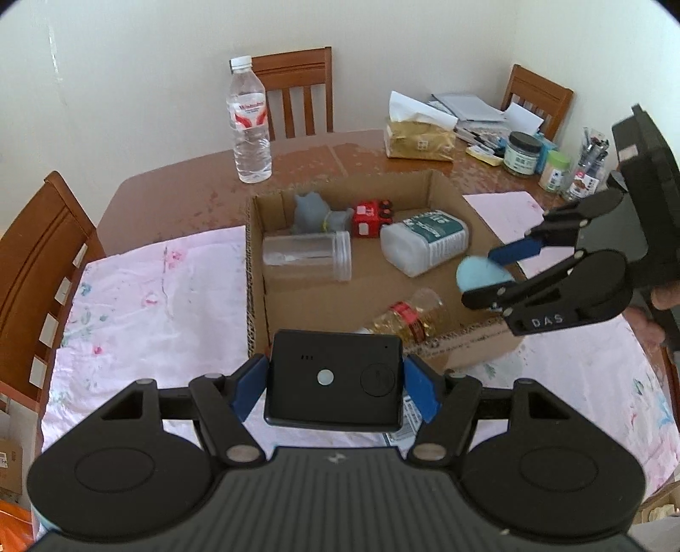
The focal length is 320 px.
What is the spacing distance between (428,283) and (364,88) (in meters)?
1.162

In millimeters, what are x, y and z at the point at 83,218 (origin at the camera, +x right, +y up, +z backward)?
(-482, 129, -452)

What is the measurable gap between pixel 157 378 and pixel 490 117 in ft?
4.433

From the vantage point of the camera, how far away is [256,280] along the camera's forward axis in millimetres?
294

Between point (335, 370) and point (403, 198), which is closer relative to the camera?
point (335, 370)

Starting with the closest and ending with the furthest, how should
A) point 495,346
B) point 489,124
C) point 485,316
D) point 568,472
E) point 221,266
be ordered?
point 568,472 → point 495,346 → point 485,316 → point 221,266 → point 489,124

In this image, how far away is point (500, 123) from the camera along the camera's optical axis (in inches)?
40.92

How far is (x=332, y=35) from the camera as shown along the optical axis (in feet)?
3.098

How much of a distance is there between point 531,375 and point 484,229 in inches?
6.41

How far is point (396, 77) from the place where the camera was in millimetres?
1133

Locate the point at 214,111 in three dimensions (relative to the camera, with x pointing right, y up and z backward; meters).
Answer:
(-0.487, 0.697, -1.063)

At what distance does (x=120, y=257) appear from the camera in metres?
0.394

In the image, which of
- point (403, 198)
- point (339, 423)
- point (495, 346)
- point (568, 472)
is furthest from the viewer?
point (403, 198)

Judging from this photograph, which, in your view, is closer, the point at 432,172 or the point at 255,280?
the point at 255,280

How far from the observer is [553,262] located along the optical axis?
14.80 inches

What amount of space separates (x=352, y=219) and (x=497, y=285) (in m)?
0.209

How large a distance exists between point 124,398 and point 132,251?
0.411 metres

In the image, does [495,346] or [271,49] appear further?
[271,49]

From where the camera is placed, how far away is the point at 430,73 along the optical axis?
1140 millimetres

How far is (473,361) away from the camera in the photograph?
27.0cm

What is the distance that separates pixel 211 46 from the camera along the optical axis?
86.0 cm

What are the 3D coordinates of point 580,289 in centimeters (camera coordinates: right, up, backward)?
(13.3, -0.2, -13.5)

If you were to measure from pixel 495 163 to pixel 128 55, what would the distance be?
1.289m
